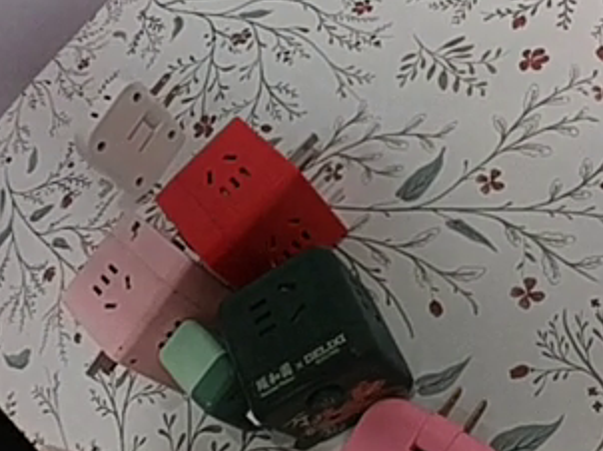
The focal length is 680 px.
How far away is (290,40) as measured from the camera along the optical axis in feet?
1.44

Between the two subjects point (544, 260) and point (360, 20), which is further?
point (360, 20)

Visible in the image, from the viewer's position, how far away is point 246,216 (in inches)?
11.81

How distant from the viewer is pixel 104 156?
1.274ft

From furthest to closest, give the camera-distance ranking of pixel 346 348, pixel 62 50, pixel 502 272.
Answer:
pixel 62 50, pixel 502 272, pixel 346 348

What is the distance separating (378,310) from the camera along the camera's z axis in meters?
0.31

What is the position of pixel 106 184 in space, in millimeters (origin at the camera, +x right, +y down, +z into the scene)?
(-132, -27, 449)

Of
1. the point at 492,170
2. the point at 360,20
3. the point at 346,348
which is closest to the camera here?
the point at 346,348

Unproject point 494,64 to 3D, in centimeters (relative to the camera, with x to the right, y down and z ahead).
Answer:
(10.4, -8.8, 35.3)

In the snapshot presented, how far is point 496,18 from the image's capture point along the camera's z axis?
1.215ft

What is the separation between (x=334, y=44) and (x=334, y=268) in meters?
0.19

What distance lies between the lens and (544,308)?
27.8cm

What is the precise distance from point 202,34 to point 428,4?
17.3 cm

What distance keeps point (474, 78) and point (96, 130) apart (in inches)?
8.44

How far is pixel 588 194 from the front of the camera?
29.3 centimetres

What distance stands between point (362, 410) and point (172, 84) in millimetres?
285

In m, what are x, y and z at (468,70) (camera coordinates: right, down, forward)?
(0.090, -0.085, 0.360)

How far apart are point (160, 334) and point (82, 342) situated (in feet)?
0.36

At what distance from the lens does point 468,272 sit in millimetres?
303

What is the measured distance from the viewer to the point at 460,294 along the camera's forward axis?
29.9cm

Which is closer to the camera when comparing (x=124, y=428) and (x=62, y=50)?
(x=124, y=428)

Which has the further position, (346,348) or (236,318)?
(236,318)

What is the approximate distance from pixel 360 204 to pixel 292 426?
127mm
